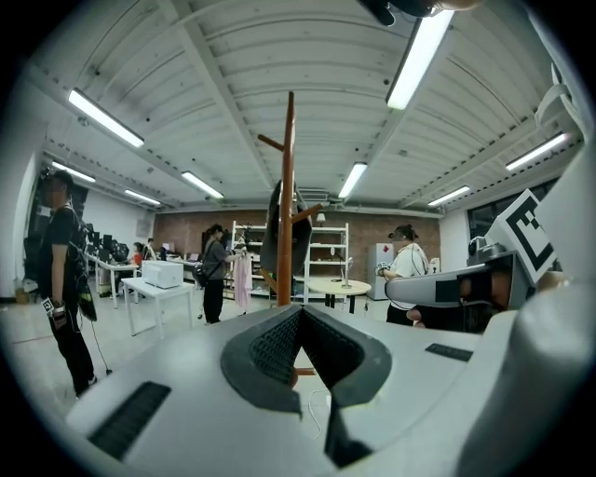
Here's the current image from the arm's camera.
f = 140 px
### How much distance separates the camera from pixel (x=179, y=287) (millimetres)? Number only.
1238

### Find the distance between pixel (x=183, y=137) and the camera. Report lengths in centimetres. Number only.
151.2

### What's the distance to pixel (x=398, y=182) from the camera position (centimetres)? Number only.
276.8

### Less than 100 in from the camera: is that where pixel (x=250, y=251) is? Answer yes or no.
No

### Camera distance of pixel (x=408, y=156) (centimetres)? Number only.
189.1

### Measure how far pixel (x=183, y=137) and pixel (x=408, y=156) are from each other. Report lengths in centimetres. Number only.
366.8

